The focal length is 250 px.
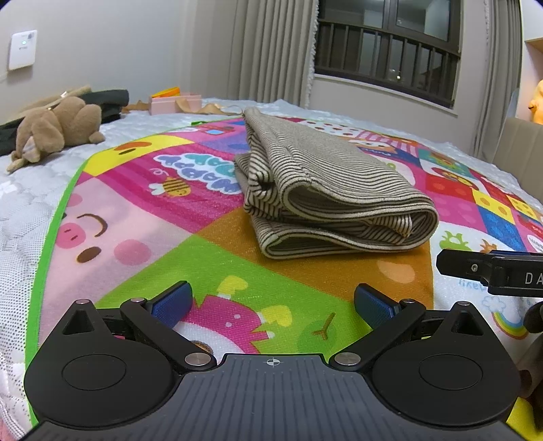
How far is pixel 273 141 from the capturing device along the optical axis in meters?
0.196

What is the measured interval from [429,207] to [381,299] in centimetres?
12.5

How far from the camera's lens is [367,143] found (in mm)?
576

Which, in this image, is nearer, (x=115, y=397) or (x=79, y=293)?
(x=115, y=397)

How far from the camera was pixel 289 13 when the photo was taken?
61.62 inches

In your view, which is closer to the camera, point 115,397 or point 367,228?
point 115,397

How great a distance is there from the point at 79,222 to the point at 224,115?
716 mm

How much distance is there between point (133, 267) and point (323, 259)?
140mm

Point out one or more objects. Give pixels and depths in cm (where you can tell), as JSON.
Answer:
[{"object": "colourful play mat", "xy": [142, 210], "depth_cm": 22.2}, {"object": "barred window", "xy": [386, 61]}, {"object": "pink box", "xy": [171, 105], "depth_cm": 80.5}, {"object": "brown plush toy", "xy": [54, 129]}]

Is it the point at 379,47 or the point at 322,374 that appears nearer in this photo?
the point at 322,374

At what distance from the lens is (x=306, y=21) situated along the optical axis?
1.577 m

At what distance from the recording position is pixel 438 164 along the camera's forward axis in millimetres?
581

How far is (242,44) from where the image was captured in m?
1.811

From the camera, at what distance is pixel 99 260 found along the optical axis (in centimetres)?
15.6

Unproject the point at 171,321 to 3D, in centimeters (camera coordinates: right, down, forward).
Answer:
(-4.9, 4.7, 11.0)

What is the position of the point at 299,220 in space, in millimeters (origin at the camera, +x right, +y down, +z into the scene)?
(19, -3, 179)

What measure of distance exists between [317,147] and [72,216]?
247mm

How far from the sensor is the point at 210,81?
1722 millimetres
